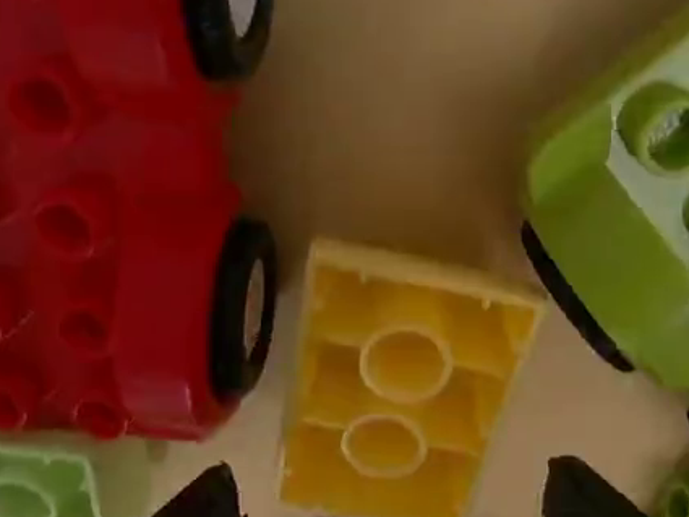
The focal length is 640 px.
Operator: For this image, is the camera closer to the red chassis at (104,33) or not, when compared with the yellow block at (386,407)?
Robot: yes
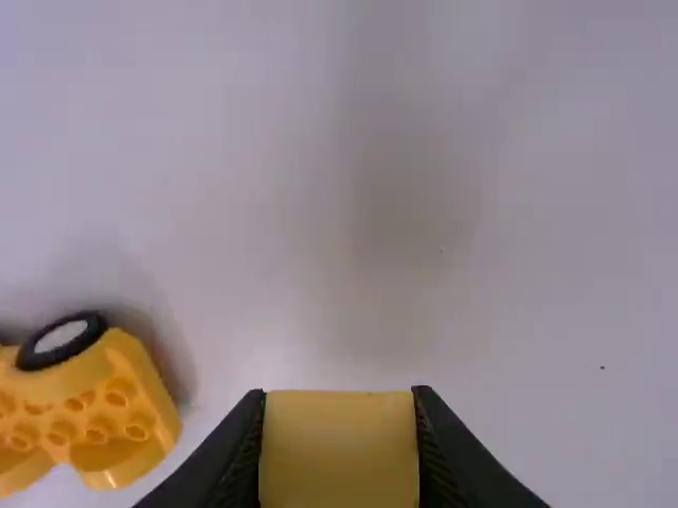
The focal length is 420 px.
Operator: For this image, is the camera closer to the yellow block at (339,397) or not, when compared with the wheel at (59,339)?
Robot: yes
